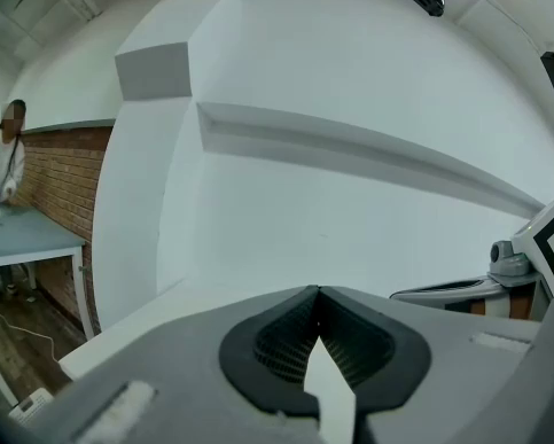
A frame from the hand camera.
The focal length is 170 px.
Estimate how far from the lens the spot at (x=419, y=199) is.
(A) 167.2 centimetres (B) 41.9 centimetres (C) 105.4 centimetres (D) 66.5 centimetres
D
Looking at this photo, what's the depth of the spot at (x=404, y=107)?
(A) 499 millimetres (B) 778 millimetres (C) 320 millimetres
A
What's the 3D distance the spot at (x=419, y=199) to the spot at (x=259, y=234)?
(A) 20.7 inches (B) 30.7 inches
B
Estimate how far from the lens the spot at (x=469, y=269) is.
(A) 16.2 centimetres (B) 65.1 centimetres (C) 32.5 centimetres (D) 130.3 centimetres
B
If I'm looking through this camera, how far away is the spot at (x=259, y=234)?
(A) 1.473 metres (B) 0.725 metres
B
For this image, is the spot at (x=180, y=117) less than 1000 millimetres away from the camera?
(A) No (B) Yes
B
